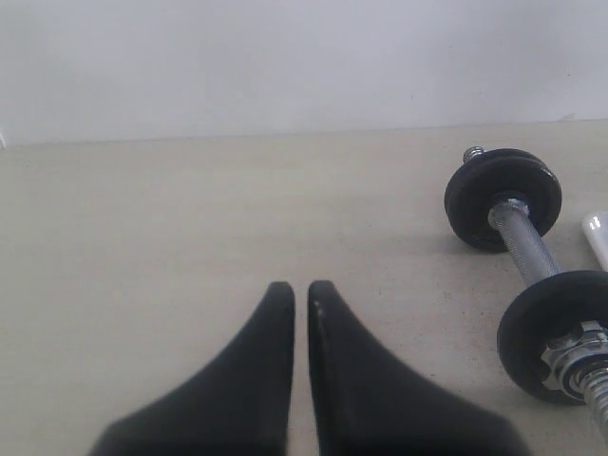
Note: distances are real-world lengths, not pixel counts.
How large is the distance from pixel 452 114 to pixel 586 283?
1.311ft

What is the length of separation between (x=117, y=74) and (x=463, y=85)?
42.4 centimetres

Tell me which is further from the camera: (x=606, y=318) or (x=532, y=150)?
(x=532, y=150)

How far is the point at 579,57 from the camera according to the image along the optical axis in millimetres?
566

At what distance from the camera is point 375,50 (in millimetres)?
562

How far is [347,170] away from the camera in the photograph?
537 millimetres

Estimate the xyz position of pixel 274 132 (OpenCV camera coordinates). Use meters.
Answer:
(-0.037, -0.099, 0.620)

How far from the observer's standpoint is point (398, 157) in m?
0.557

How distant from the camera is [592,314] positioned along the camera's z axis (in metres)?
0.242

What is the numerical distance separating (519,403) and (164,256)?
0.973 feet

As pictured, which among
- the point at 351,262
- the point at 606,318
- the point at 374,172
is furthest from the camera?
the point at 374,172

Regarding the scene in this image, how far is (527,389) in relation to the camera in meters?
0.265

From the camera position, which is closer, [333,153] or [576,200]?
[576,200]

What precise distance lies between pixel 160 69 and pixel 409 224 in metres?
0.351

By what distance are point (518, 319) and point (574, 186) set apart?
0.293 m

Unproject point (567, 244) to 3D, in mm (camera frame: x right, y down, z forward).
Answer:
(229, 33, 408)

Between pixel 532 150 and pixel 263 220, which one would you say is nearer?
pixel 263 220

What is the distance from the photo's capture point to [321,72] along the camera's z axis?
0.576 metres

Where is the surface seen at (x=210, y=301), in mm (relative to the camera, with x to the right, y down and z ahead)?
(-72, 75, 370)

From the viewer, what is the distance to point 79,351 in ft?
1.095

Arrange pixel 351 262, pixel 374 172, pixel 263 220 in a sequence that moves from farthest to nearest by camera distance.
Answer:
pixel 374 172, pixel 263 220, pixel 351 262

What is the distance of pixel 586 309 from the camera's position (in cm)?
24.2

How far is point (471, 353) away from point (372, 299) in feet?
0.263
